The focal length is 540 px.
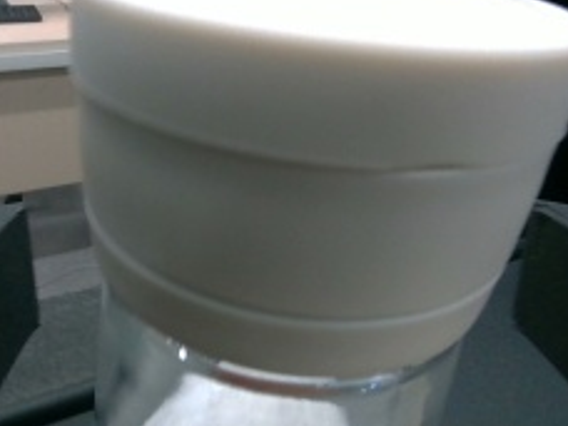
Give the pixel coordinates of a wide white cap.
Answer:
[327,135]

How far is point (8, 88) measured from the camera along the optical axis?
129.3cm

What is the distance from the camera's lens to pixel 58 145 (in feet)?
4.68

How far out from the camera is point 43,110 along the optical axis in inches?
53.65

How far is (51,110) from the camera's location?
1374 mm

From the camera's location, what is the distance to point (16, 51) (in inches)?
50.35

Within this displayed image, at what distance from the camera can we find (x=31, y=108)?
1.34m
